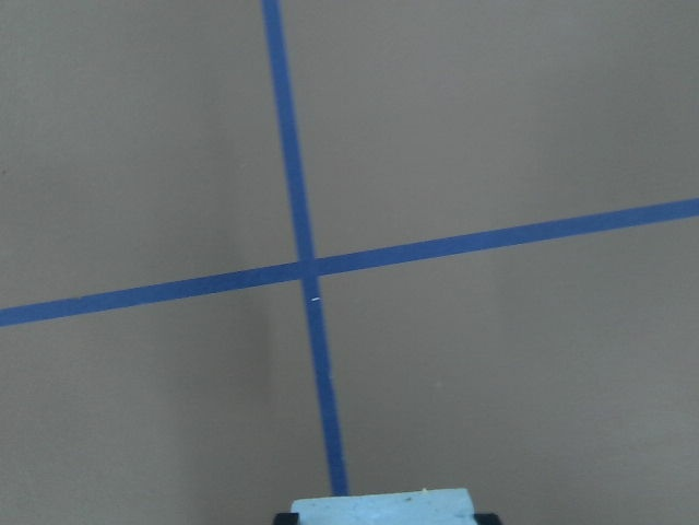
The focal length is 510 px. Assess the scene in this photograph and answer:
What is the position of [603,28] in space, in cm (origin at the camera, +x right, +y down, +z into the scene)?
(14.7, -13.6, 29.3)

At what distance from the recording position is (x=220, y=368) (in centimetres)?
29.8

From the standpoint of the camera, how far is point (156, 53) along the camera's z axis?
0.959 feet

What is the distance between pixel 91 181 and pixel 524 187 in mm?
252

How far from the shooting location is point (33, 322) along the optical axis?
0.298 m

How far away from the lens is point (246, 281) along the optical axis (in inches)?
11.64

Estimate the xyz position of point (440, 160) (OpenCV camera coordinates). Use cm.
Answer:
(5.3, -6.1, 29.5)

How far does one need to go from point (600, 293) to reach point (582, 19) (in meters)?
0.160

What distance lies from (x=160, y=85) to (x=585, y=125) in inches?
9.76

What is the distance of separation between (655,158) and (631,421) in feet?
0.510

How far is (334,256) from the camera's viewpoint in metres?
0.296

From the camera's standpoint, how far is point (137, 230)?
0.296m

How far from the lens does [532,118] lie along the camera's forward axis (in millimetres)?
294

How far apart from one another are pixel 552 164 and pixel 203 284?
0.215 metres

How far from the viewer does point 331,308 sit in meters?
0.297

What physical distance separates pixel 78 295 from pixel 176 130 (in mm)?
112

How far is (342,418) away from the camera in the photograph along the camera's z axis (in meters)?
0.299

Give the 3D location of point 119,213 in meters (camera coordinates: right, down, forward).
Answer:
(-0.134, -0.030, 0.295)
